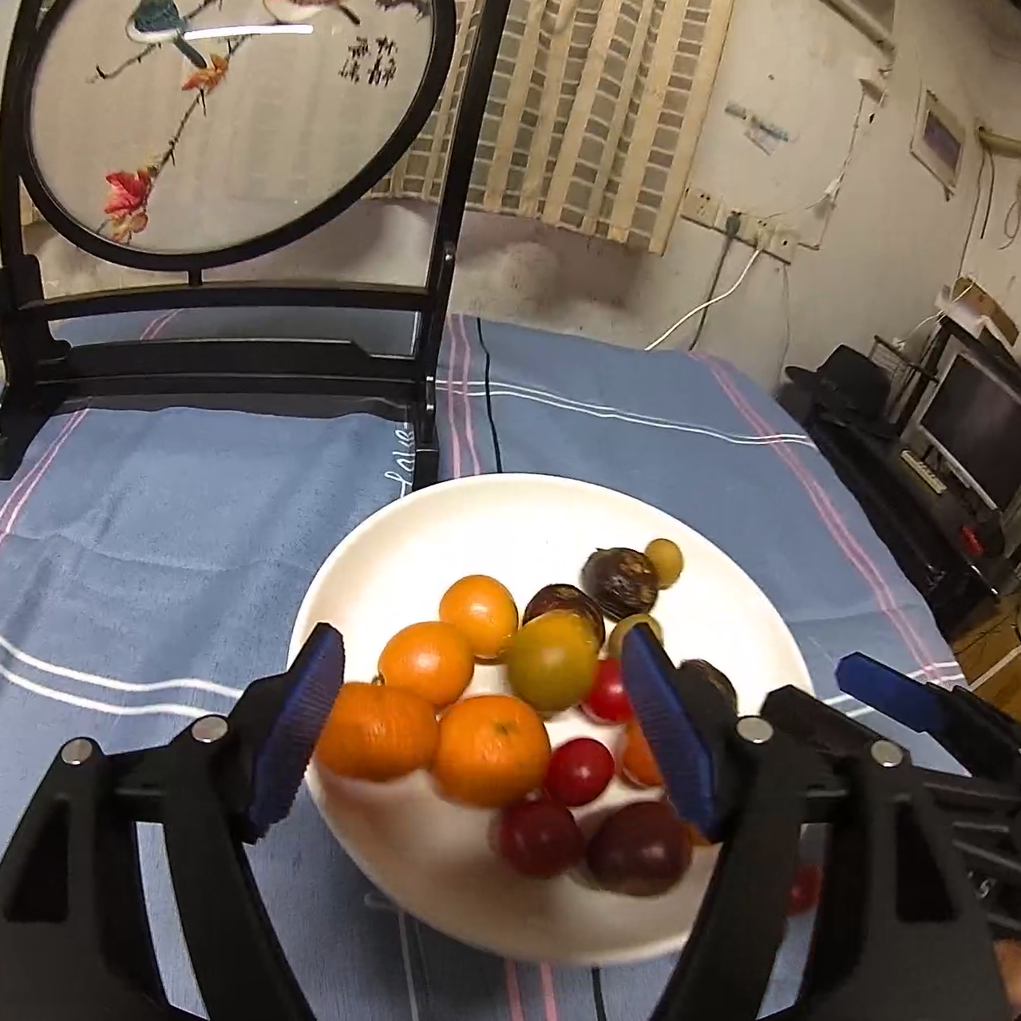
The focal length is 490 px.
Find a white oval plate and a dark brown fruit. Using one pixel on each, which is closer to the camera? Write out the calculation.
White oval plate: pixel (521, 528), depth ≈ 28.2 cm
Dark brown fruit: pixel (619, 579), depth ≈ 24.7 cm
Compare the depths: 24.7 < 28.2
Answer: dark brown fruit
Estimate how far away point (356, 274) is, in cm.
90.2
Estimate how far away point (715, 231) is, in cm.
88.6
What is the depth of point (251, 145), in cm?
21.6
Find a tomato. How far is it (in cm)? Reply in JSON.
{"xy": [606, 702], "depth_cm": 19.3}
